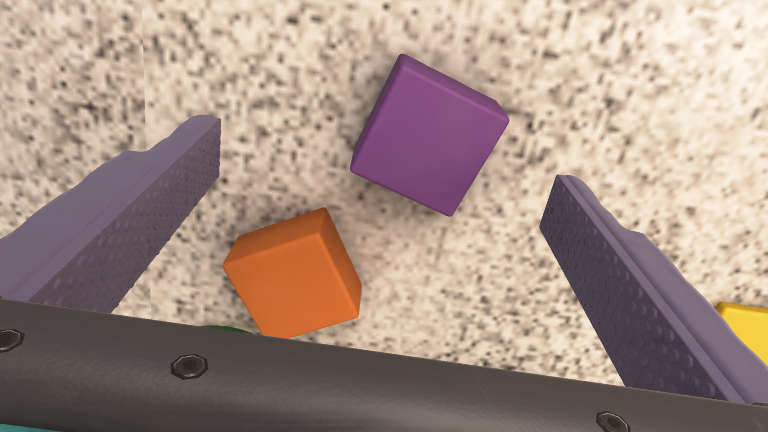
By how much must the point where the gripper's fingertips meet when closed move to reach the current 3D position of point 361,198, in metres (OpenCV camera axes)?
(-0.012, 0.007, 0.055)

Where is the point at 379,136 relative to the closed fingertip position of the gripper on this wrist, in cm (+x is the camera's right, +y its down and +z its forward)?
(-0.3, -1.6, 1.0)

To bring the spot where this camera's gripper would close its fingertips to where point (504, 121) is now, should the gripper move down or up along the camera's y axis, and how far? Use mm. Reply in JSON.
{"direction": "up", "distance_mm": 22}

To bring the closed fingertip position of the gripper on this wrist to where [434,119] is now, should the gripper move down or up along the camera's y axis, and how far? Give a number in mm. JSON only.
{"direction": "up", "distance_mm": 23}

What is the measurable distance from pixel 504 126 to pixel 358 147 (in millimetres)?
61

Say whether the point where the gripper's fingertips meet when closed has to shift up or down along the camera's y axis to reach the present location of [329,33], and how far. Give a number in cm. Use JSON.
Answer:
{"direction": "up", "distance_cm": 6.2}

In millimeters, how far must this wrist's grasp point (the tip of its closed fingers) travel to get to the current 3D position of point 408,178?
20

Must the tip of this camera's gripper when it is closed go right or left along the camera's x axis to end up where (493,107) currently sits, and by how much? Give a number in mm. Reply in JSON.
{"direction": "right", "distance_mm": 44}

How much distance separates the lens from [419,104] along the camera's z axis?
0.693ft

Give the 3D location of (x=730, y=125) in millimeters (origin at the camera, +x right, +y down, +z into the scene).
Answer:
(159, -41, 244)

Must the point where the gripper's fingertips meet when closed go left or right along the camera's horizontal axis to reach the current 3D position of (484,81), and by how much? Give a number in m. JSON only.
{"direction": "right", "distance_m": 0.044}

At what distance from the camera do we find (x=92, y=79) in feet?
0.783

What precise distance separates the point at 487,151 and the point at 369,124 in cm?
5.0

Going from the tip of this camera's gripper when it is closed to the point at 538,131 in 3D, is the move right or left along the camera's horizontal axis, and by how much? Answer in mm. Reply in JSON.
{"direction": "right", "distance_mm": 70}

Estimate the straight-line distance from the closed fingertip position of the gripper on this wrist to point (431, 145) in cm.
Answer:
2.5

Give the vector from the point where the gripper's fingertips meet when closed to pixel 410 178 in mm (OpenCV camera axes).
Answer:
(10, 0, 17)

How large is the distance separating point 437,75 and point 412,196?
2.03 inches

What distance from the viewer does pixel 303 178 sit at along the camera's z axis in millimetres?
258

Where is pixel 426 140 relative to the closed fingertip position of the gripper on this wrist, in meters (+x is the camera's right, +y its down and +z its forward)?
(0.016, -0.015, 0.010)

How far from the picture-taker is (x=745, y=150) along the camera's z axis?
24.9 cm
